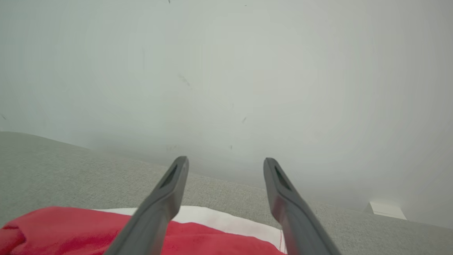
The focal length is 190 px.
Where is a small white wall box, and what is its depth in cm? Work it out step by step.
Location: (376, 208)
Opposite edges: (367, 206), (402, 213)
Span in pixels = sqrt((402 - 367)^2 + (213 - 206)^2) = 36 px
Real span: about 9.4 cm
Depth = focal length * real span / span in pixels = 190 * 9.4 / 36 = 49.6 cm
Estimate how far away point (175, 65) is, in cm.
44.4
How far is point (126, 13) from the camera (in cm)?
41.1
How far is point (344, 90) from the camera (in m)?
0.379
